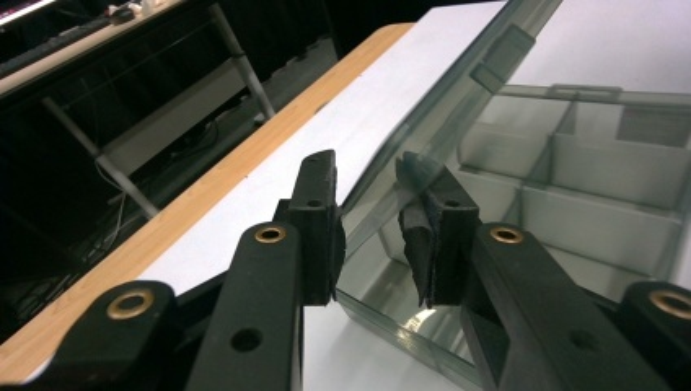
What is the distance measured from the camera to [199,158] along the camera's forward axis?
6.305 ft

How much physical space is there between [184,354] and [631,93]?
26.0cm

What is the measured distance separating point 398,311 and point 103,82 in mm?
1804

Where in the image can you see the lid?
(457,98)

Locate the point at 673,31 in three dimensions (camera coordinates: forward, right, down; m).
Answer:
(0.310, 0.289, -0.144)

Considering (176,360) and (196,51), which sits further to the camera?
(196,51)

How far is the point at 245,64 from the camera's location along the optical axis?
1730 mm

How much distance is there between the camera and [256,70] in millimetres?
2015

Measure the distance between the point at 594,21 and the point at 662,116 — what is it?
237mm

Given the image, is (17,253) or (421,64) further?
(17,253)

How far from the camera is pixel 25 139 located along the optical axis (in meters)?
1.429

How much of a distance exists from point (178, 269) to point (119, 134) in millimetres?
1650

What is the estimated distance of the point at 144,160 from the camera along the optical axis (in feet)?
5.034

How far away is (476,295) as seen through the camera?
0.249 feet

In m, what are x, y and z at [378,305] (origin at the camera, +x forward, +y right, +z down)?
(0.206, 0.020, 0.064)

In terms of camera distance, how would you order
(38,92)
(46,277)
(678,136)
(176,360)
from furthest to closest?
(46,277) > (38,92) > (678,136) > (176,360)

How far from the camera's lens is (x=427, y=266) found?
0.269ft

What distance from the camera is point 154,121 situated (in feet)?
4.992
